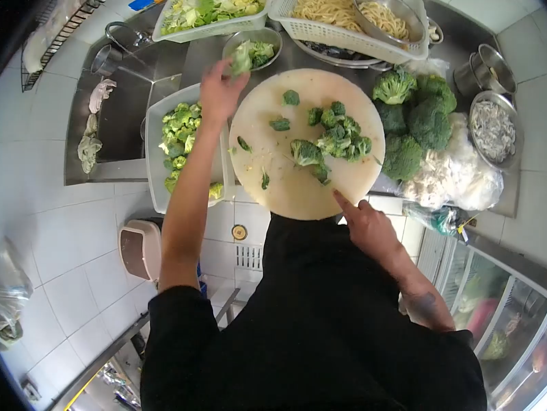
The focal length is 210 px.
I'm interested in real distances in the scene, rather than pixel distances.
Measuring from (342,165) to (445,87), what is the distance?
1.198 feet

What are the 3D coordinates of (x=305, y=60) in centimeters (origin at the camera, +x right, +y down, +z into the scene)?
(9.5, -49.2, 59.0)

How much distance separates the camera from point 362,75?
557 millimetres

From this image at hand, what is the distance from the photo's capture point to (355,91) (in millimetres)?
423

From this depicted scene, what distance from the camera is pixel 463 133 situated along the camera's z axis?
36.4 cm

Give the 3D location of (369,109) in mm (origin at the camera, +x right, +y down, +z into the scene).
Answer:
(221, -230, 425)

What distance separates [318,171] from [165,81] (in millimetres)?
1071

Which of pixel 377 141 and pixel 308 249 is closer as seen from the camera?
pixel 377 141

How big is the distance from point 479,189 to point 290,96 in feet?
1.948

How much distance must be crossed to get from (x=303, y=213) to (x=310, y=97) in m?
0.272

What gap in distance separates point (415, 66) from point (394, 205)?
1073mm

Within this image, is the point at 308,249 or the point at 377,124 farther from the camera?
the point at 308,249

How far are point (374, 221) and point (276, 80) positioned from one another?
0.384 meters

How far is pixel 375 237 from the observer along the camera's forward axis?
0.325 m

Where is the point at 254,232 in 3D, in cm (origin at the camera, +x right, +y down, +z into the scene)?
(-13.7, 18.9, 147.0)

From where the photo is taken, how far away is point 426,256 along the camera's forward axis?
44.87 inches

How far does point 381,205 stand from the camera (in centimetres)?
134.6

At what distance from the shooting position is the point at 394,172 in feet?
1.542

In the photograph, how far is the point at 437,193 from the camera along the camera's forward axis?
45.2cm

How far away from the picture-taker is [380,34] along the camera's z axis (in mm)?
274
